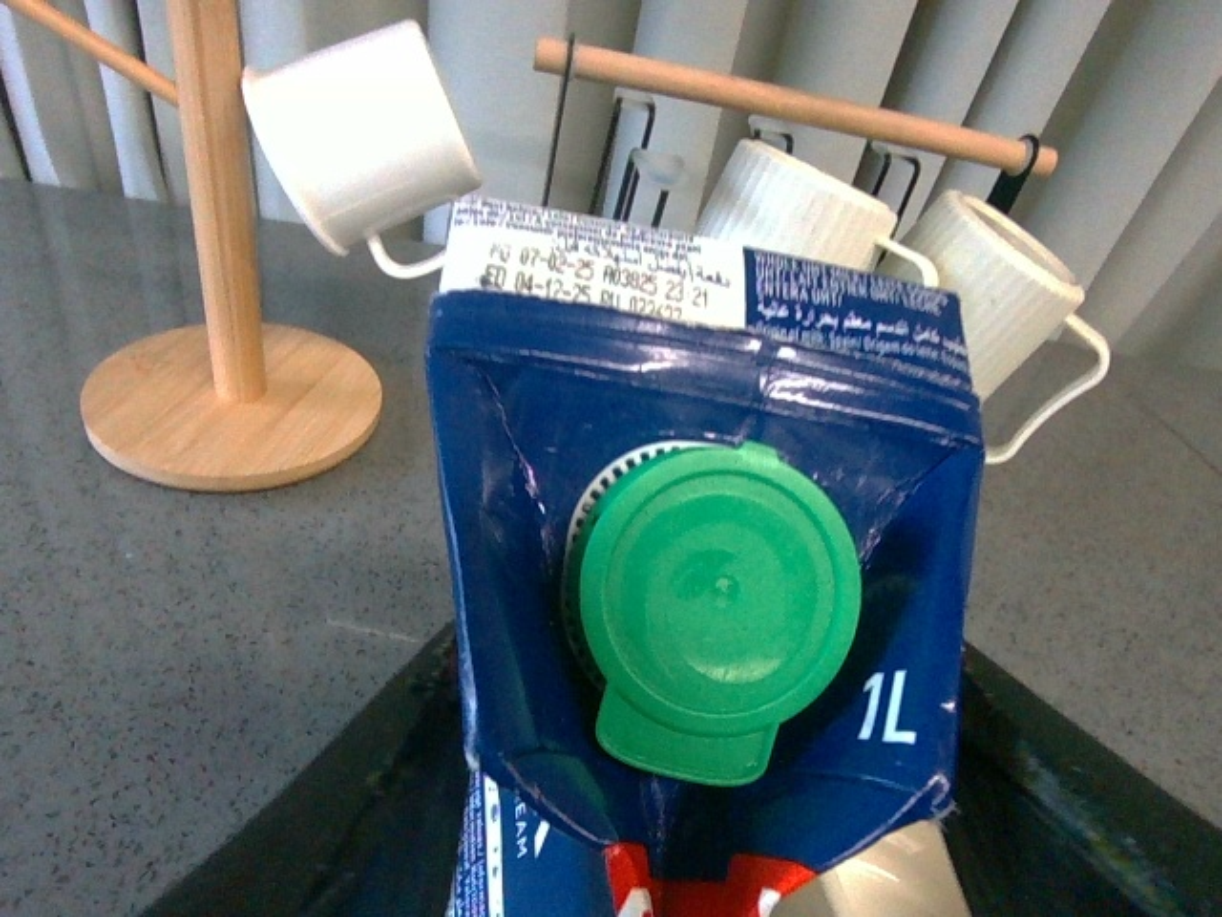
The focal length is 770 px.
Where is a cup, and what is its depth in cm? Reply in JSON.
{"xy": [354, 123], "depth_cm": 26.8}
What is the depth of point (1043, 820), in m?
0.070
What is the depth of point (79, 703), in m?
0.231
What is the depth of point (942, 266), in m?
0.313
